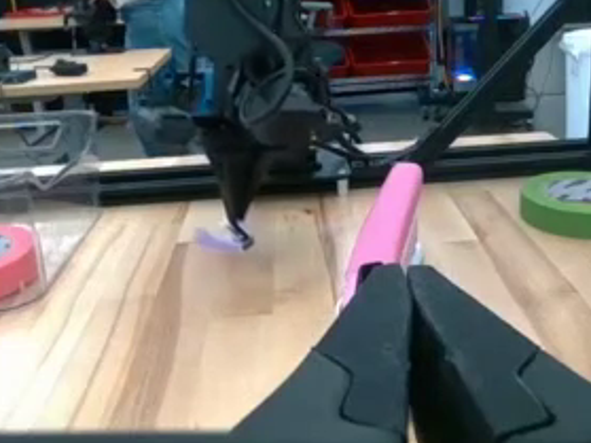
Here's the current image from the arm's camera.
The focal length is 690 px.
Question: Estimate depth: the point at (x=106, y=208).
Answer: about 0.77 meters

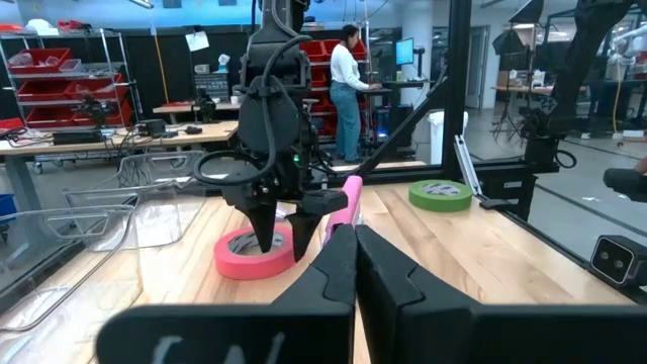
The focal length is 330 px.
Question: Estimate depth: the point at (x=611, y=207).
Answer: about 2.65 meters

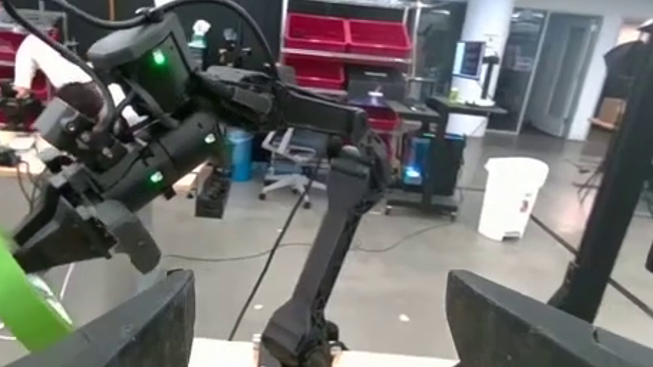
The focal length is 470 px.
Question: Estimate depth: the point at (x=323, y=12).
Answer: about 4.73 meters

